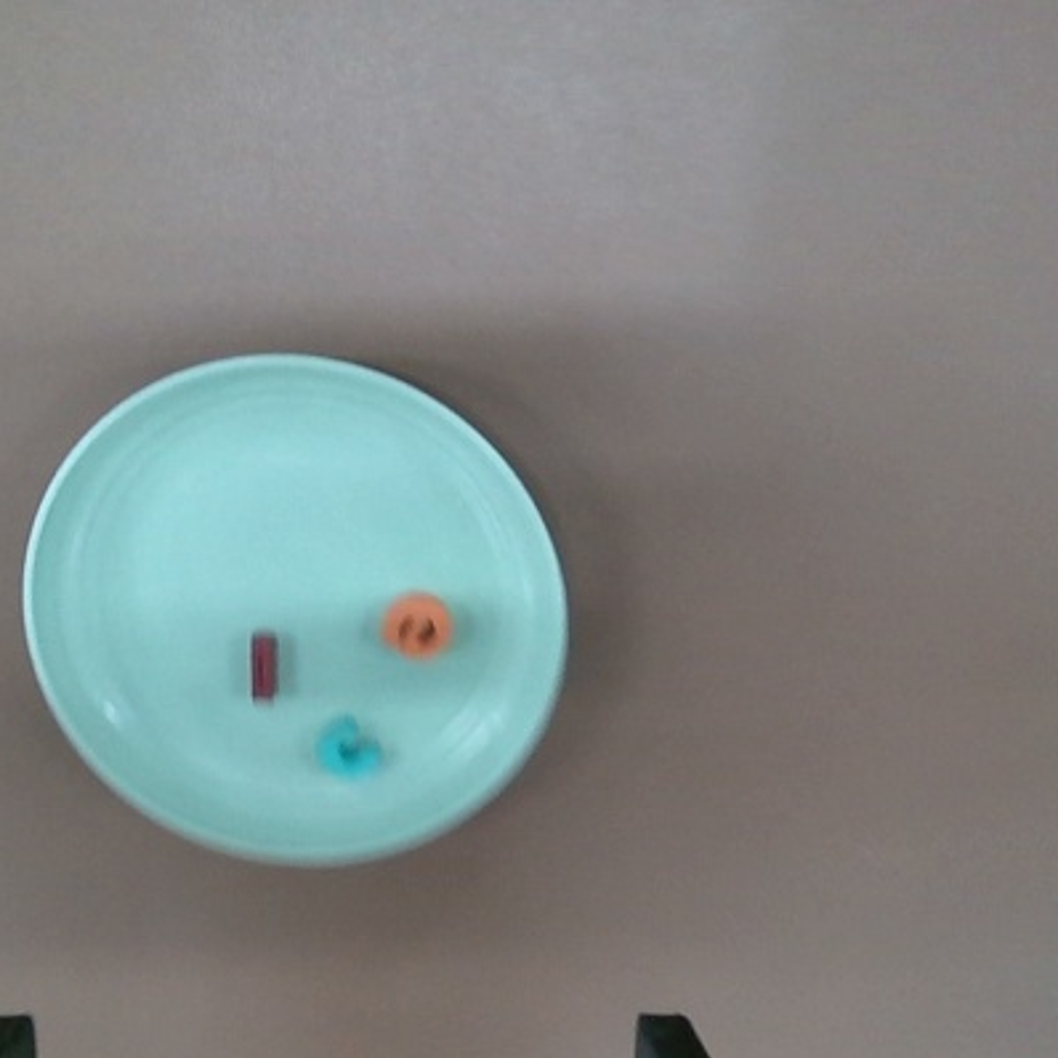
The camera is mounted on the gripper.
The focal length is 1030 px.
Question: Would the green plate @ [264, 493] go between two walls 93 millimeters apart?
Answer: Nope

